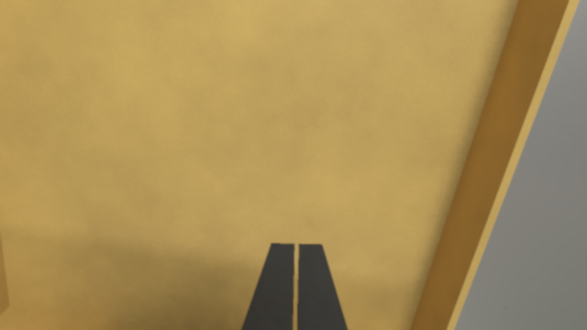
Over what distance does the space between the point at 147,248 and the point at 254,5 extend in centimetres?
13.4

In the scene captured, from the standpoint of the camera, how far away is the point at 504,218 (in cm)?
21.0

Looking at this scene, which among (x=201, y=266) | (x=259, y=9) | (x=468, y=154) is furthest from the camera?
(x=201, y=266)

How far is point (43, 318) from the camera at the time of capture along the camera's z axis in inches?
8.98

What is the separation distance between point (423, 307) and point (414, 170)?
7.7 centimetres

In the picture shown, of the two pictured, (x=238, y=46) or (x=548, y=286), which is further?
(x=548, y=286)

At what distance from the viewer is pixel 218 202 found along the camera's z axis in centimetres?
20.6

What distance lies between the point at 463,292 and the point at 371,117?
8.8cm

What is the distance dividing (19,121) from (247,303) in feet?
0.48

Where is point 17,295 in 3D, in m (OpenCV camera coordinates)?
(-0.154, 0.073, 0.230)

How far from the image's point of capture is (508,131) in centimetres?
16.2

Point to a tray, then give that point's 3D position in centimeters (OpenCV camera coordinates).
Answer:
(258, 152), at (-1.7, -0.6, 19.6)

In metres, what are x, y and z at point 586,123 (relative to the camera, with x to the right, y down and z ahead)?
(0.136, -0.019, 0.191)

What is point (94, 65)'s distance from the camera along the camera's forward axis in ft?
0.60

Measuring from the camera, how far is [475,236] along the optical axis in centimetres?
17.5

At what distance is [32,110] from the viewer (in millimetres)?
191

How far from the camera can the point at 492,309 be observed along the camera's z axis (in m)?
0.23

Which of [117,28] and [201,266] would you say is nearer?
[117,28]
